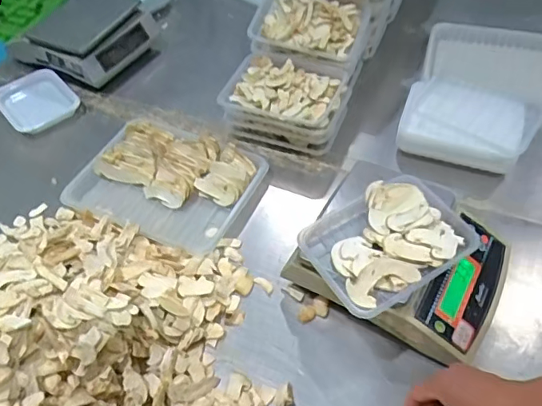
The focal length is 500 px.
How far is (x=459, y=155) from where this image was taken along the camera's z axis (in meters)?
0.759

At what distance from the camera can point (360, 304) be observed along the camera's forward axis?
0.539 meters

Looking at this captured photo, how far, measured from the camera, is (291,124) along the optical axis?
75.9 centimetres

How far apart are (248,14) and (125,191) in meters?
0.486

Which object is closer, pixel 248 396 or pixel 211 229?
pixel 248 396

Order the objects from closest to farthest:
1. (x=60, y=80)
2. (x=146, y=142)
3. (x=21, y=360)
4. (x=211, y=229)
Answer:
(x=21, y=360) → (x=211, y=229) → (x=146, y=142) → (x=60, y=80)

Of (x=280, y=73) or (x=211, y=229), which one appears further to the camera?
(x=280, y=73)

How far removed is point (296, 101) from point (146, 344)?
410 millimetres

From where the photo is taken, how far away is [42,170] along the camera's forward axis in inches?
33.02

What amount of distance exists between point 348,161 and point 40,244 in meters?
0.469

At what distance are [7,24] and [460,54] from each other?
2.201 m

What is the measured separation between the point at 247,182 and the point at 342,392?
0.333 m

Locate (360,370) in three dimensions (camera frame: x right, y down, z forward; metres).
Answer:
(0.109, 0.202, 0.598)

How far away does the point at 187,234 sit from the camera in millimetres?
724

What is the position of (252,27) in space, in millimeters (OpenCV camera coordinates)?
(-30, -287, 827)

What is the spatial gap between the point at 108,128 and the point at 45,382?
49.5 centimetres

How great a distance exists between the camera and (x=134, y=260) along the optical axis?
654 mm

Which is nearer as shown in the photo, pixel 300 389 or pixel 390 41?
pixel 300 389

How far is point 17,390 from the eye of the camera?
1.523 ft

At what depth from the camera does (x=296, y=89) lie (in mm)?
782

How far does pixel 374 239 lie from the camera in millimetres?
578

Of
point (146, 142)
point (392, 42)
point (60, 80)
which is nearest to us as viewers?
point (146, 142)

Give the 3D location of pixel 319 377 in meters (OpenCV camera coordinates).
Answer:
(0.058, 0.210, 0.598)
